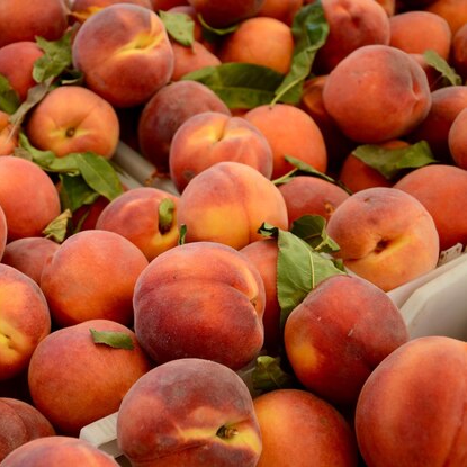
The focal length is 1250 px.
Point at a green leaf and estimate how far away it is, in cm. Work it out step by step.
Location: (240, 83)
Edge pixels: (182, 77), (276, 88)
Apparent span = √((276 − 182)² + (88 − 77)²) = 95 px
Actual span ≈ 7.6 cm
Distance = focal length × actual span ÷ apparent span = 1250 × 7.6 ÷ 95 = 100.0 cm
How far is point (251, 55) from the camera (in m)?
1.029
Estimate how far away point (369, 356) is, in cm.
67.7
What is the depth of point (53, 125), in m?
0.940
